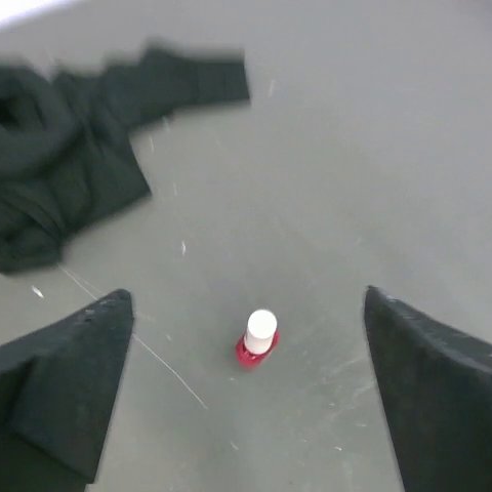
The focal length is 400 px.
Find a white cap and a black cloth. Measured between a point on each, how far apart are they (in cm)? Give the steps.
White cap: at (262, 322), depth ≈ 20.7 cm
Black cloth: at (24, 154), depth ≈ 27.7 cm
Gap across the image ≈ 19.3 cm
Depth gap = 27.7 - 20.7 = 7.0 cm
Straight-line distance = √(gap across the image² + depth gap²) = √(19.3² + 7.0²) = 20.5 cm
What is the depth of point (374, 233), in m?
0.330
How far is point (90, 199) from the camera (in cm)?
31.0
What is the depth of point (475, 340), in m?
0.093
